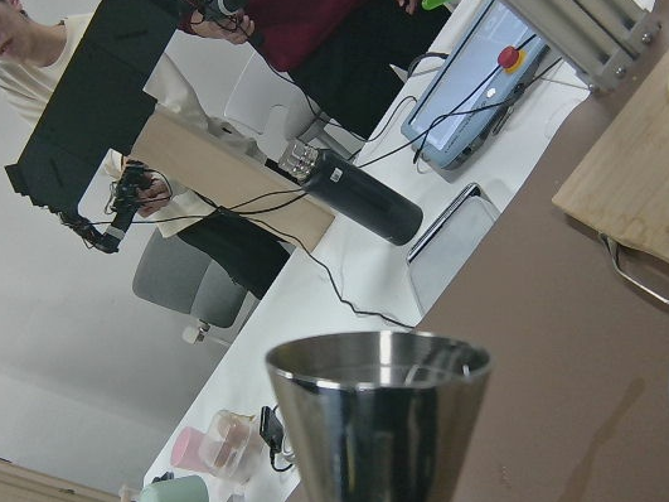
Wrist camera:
distance from camera to the spot at pixel (266, 386)?
1: 107.7 centimetres
2: 55.9 centimetres
3: 399.9 centimetres
4: 207.5 centimetres
Answer: 1
What's the range from the camera to the spot at pixel (475, 1)?
1: 108.0 centimetres
2: 50.3 centimetres
3: 23.4 centimetres
Answer: 1
Please estimate how far the spot at pixel (188, 168) lies from the spot at pixel (266, 386).
1: 71.6 centimetres
2: 42.5 centimetres
3: 15.0 centimetres
4: 25.3 centimetres
Answer: 2
How much distance separates the camera from the spot at pixel (64, 305)?
1: 150.3 centimetres
2: 242.8 centimetres
3: 93.1 centimetres
4: 57.6 centimetres
Answer: 2
Tell me the distance from the viewpoint to the spot at pixel (188, 168).
1: 51.8 centimetres
2: 222.4 centimetres
3: 107.3 centimetres
Answer: 3
Of the spot at pixel (596, 474) and the spot at pixel (347, 93), which one is farther from the camera?
1: the spot at pixel (596, 474)
2: the spot at pixel (347, 93)
Answer: 2
